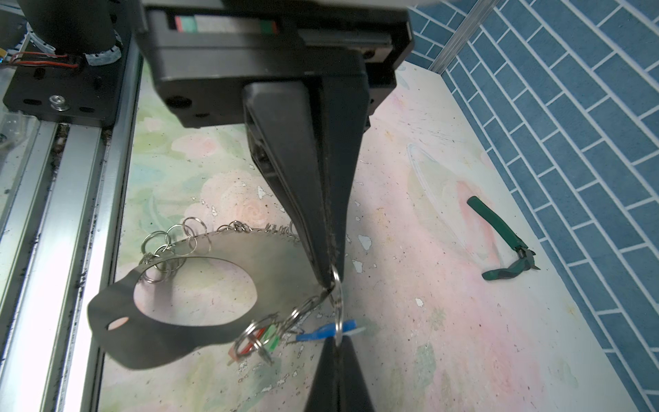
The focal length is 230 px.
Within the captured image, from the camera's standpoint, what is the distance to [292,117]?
81 mm

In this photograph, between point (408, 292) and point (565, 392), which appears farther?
point (565, 392)

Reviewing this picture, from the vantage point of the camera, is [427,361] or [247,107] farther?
[427,361]

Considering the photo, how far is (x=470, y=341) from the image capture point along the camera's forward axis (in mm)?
309

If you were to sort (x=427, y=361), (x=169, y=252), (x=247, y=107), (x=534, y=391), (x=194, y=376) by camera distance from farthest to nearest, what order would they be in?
(x=534, y=391), (x=427, y=361), (x=169, y=252), (x=194, y=376), (x=247, y=107)

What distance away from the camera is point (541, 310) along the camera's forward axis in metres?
0.405

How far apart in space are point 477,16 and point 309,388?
878 mm

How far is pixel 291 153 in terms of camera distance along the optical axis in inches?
3.30

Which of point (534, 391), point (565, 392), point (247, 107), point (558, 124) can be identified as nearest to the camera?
point (247, 107)

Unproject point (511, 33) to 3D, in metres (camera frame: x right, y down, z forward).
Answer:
(0.441, -0.429, 0.584)

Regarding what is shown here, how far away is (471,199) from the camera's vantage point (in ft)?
1.485

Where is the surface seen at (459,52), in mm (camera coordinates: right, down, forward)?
(375, -465, 705)

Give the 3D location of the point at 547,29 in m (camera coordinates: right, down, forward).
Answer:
(0.476, -0.395, 0.523)

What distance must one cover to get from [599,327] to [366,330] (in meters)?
0.535

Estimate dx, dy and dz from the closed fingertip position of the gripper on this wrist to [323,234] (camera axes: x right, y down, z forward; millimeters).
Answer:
(-4, -43, 2)

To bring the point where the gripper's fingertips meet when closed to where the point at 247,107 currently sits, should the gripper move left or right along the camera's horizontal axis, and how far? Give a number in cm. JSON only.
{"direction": "left", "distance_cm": 2.8}

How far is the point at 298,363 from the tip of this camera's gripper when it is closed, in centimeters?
14.4

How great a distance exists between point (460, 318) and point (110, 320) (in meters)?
0.375

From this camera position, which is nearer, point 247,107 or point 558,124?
point 247,107

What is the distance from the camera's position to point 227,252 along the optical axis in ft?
0.746

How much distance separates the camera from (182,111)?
83mm

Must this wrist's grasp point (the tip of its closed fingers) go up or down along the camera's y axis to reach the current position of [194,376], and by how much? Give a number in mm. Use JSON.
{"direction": "down", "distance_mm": 66}

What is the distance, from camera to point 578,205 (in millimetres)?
480

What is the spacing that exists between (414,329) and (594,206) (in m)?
0.479

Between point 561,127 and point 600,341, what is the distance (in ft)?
1.357

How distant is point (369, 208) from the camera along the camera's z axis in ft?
1.107

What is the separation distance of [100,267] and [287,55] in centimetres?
22.1
